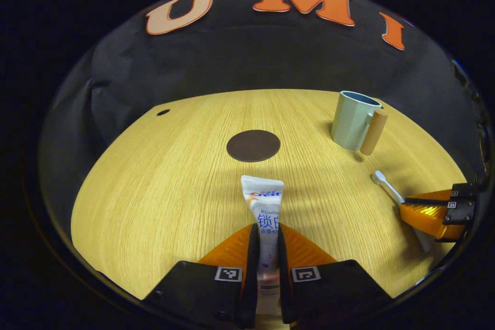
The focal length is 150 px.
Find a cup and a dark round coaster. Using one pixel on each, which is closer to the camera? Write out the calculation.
Cup: at (359, 117), depth ≈ 21.7 cm
Dark round coaster: at (252, 146), depth ≈ 28.2 cm
Compare the depths: 21.7 < 28.2
Answer: cup
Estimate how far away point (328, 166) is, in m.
0.241
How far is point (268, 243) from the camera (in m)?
0.111
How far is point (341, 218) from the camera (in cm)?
17.2
